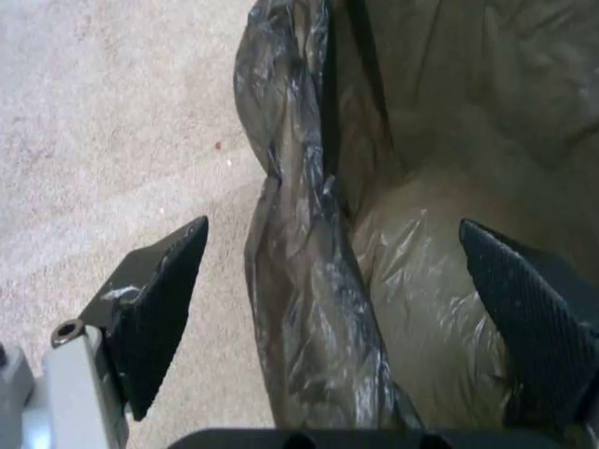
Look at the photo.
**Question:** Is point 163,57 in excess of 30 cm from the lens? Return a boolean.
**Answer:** true

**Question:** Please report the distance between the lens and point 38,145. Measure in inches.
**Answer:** 15.3 in

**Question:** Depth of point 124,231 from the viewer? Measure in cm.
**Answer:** 35.0 cm

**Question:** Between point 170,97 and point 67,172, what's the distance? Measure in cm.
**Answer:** 14.5 cm

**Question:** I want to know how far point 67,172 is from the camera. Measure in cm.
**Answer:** 37.6 cm

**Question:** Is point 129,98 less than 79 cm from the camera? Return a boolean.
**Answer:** true

